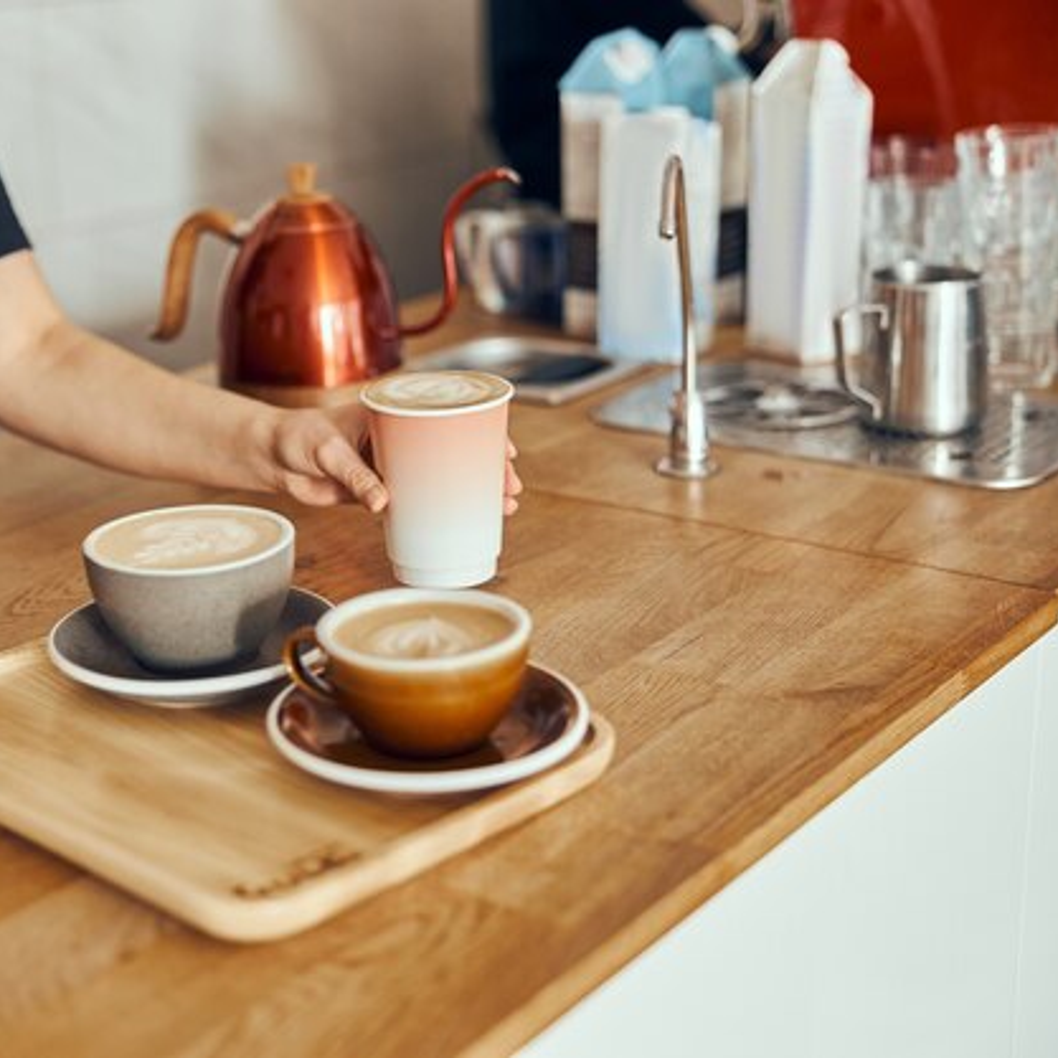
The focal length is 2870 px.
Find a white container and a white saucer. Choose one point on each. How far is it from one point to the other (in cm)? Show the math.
White container: pixel (805, 196), depth ~ 204.7 cm
White saucer: pixel (452, 775), depth ~ 134.2 cm
Offset in the image plane ~ 44.9 cm
Depth offset = 204.7 - 134.2 = 70.5 cm
Distance = sqrt(offset in the image plane**2 + depth offset**2) = sqrt(44.9**2 + 70.5**2) = 83.6 cm
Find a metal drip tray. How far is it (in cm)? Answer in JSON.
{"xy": [955, 460], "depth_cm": 181.5}
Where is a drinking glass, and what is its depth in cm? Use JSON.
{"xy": [1016, 242], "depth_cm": 199.7}
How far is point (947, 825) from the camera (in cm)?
154.1
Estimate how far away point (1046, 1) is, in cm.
209.2
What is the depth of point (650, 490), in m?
1.79
